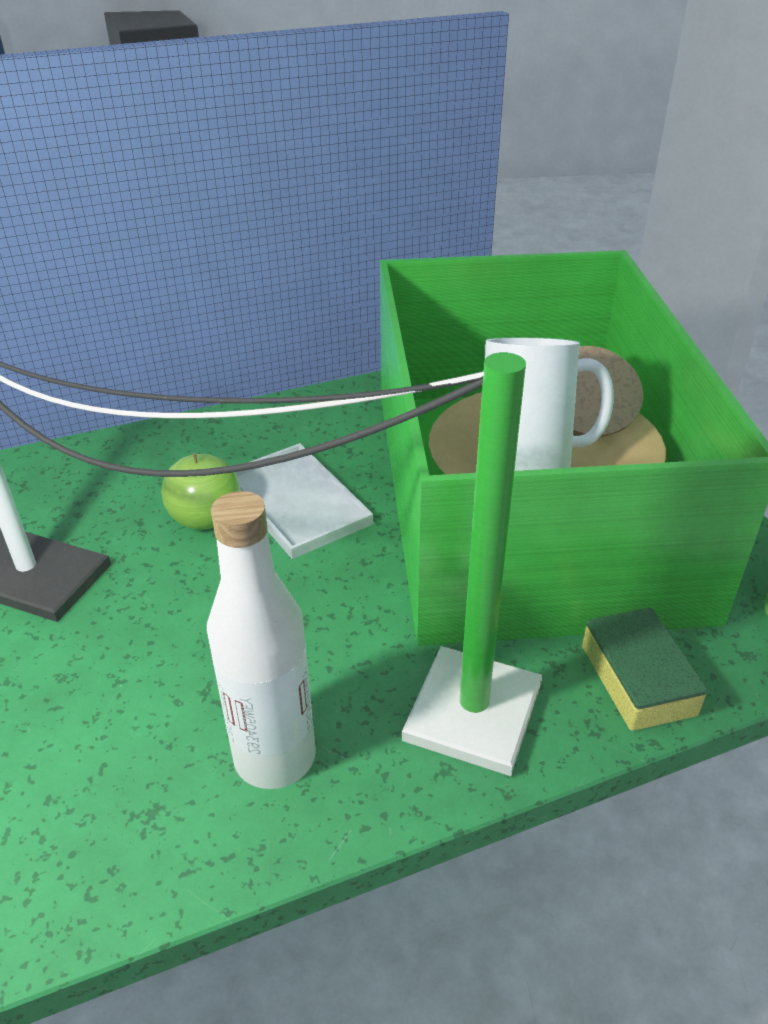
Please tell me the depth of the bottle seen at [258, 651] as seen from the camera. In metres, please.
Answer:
It's roughly 0.520 metres from the lens.
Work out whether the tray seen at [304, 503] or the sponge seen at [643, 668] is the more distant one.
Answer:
That's the tray.
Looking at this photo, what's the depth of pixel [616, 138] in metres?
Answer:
It's about 3.326 metres away.
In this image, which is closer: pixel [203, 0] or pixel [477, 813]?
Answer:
I'd say pixel [477, 813].
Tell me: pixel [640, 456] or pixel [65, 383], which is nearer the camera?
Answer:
Pretty sure it's pixel [65, 383].
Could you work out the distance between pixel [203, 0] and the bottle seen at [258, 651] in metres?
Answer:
Close to 3.056 metres.
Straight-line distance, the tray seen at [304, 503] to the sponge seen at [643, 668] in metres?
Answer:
About 0.363 metres.
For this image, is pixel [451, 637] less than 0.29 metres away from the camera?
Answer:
No.
